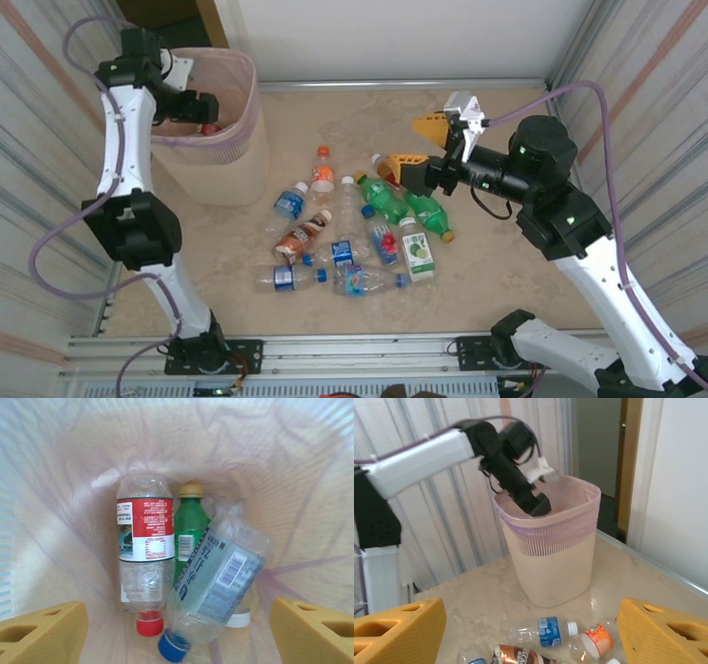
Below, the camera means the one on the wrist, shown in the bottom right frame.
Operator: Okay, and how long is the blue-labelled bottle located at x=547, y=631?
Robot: roughly 17.1cm
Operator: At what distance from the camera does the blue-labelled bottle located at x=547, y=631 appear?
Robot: roughly 49.2cm
